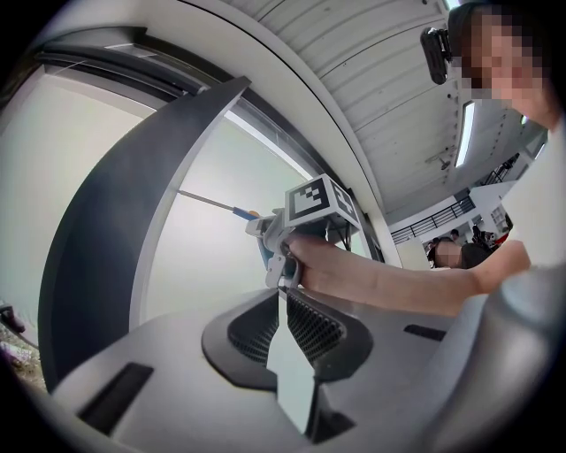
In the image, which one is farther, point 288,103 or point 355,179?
point 355,179

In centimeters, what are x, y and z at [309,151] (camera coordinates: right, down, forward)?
(26.4, -69.1, 116.9)

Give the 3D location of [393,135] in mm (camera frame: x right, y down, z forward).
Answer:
(1439, -1131, 1215)

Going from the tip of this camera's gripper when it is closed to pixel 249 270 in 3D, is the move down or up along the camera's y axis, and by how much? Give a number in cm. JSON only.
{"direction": "down", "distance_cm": 4.9}

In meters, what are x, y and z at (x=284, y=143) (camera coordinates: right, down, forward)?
(0.024, -0.646, 0.979)

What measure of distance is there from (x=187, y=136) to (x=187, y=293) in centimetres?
25.5

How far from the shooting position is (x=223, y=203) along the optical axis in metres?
0.30

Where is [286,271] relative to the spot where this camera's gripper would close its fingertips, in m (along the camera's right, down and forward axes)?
(0.000, 0.014, 0.075)

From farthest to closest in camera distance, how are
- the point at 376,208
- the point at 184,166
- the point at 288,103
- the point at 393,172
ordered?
the point at 376,208, the point at 393,172, the point at 288,103, the point at 184,166

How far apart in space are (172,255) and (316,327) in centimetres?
23.5

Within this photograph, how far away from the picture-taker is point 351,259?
145mm

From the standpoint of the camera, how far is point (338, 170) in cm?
142.7

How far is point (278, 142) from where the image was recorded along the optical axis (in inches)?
35.40

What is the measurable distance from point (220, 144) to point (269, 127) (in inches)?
27.40

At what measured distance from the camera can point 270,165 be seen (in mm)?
543

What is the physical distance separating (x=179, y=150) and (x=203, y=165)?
166 mm

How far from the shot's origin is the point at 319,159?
127.1cm

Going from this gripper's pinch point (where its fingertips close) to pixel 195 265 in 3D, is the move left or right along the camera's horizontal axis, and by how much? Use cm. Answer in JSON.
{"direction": "left", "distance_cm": 15.9}

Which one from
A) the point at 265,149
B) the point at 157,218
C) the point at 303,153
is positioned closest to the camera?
the point at 157,218

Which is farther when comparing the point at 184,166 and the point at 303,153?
the point at 303,153

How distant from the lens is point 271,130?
2.906ft

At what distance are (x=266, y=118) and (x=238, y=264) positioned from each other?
1.06 metres

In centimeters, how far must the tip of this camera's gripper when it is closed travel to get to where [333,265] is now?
6.8

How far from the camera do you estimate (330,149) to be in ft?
3.92

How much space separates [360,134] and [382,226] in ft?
5.18

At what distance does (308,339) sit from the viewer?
7.7cm

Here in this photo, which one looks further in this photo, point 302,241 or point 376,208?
point 376,208
